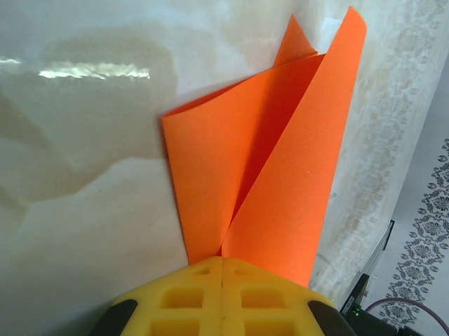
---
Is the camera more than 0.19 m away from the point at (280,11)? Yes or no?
no
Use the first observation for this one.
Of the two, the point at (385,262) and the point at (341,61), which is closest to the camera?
the point at (341,61)
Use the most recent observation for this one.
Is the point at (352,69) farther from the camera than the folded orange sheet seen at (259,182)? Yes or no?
yes
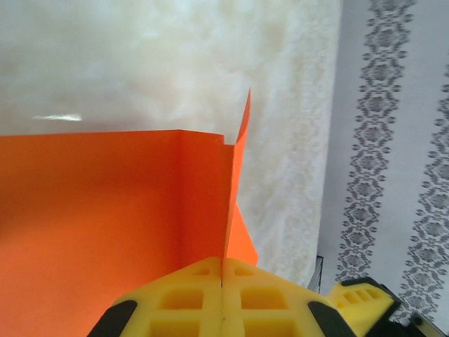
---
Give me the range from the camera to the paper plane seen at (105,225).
0.120 m
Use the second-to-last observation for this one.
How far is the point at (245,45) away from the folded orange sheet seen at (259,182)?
0.045 m
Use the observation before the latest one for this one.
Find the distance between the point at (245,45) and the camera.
0.072 m
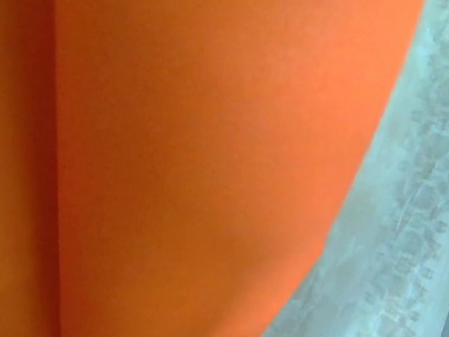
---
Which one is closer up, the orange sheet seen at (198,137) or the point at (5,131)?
the point at (5,131)
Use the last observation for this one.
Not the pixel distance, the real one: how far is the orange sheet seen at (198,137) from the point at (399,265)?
0.210 m
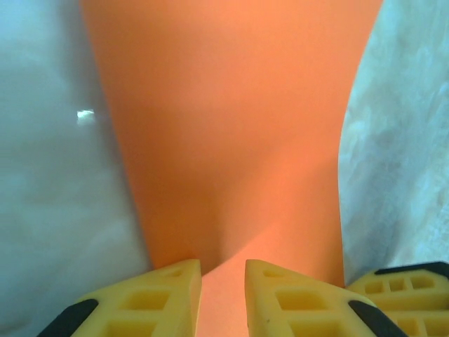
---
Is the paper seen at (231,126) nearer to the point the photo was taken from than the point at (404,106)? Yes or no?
yes
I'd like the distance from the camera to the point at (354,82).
0.131 m
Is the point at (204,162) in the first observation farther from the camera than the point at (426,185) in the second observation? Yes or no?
no
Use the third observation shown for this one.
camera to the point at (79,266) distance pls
0.073 m
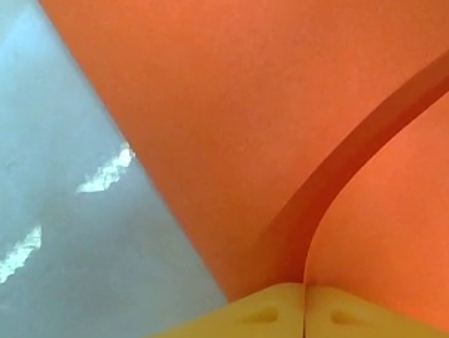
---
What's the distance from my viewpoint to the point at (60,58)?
0.089 m
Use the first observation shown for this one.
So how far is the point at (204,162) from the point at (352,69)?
0.104 m
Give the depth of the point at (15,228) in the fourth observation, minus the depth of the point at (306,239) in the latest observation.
-0.033 m
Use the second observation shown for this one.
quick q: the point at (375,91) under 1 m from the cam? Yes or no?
yes
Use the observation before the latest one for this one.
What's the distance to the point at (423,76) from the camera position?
0.176 m
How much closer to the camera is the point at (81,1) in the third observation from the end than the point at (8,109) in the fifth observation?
0.027 m
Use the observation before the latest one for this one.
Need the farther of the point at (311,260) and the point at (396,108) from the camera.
the point at (396,108)
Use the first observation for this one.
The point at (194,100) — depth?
0.065 m
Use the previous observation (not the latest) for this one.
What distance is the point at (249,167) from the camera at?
0.102 m
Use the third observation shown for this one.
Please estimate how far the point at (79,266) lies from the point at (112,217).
0.009 m
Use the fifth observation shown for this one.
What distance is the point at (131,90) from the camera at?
0.090 m
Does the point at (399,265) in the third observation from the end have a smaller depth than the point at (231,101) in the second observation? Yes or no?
no
